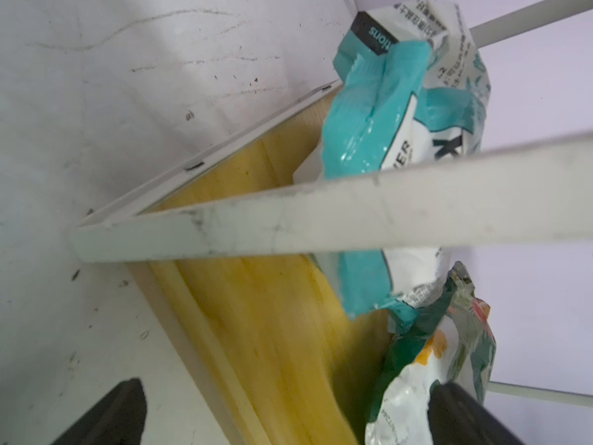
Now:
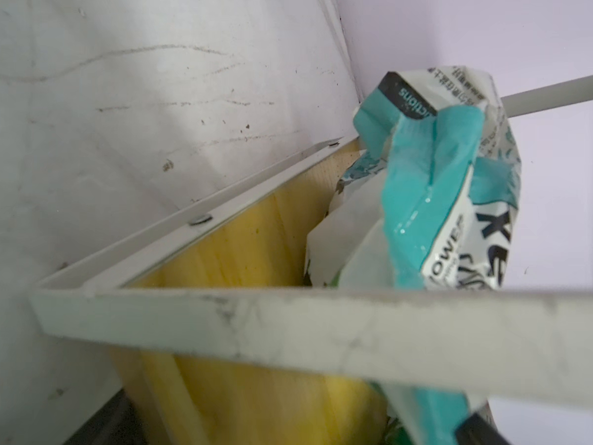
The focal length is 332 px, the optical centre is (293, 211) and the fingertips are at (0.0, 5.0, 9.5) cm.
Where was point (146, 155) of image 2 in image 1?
[171, 107]
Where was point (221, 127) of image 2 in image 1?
[232, 81]
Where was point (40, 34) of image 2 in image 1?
[83, 11]
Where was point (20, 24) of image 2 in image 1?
[68, 4]
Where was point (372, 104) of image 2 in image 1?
[347, 46]
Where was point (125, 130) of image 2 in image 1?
[153, 87]
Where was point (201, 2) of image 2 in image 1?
out of view
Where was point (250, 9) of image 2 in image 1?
out of view
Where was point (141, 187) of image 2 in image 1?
[169, 133]
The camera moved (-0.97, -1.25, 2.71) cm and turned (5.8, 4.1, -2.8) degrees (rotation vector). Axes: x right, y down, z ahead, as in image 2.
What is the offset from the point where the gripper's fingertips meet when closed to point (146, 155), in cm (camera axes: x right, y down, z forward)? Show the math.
In image 1: (171, 107)
Lens distortion: small, but non-square pixels can throw off triangulation
Depth ~ 12.6 cm
Right of the camera = (x - centre x) * depth / focal length = (146 - 293) * 12.6 / 332 = -5.6 cm
Down from the camera = (y - centre y) * depth / focal length = (155 - 211) * 12.6 / 332 = -2.1 cm
From the fingertips = (right, down, depth) - fingertips = (-5.6, -2.1, 12.6) - (0.0, 5.0, 9.5) = (-5.6, -7.1, 3.1) cm
Between the fingers? no
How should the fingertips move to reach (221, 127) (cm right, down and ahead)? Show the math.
In image 1: (232, 81)
Lens distortion: small, but non-square pixels can throw off triangulation
Depth ~ 16.6 cm
Right of the camera ~ -3.6 cm
Down from the camera ~ -3.9 cm
From the fingertips = (right, down, depth) - fingertips = (-3.6, -3.9, 16.6) - (0.0, 5.0, 9.5) = (-3.6, -8.9, 7.1) cm
Between the fingers? no
